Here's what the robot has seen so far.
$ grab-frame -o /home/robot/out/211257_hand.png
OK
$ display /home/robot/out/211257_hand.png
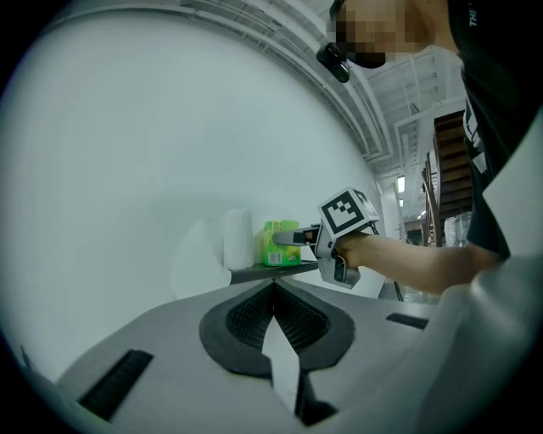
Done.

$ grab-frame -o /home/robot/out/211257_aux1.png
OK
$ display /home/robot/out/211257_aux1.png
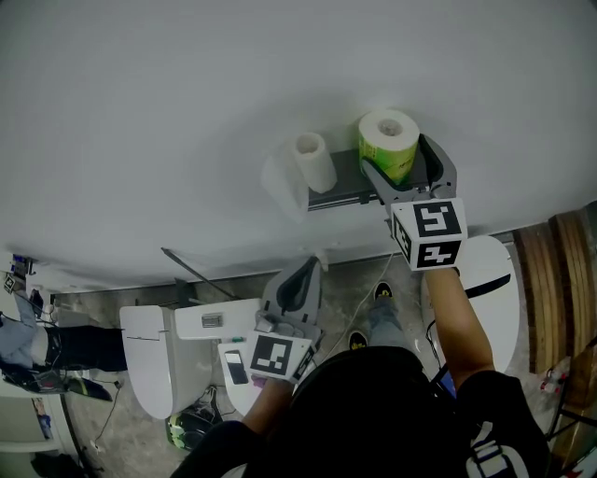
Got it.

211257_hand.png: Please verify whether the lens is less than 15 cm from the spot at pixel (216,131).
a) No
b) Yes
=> a
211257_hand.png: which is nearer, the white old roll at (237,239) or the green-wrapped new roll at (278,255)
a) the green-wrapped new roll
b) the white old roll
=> b
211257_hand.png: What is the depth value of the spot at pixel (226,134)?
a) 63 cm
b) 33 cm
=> b
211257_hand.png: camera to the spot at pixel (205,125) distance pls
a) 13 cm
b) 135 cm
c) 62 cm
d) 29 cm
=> d
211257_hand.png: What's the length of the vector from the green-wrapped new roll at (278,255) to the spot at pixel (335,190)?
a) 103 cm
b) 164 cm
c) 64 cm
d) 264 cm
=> c
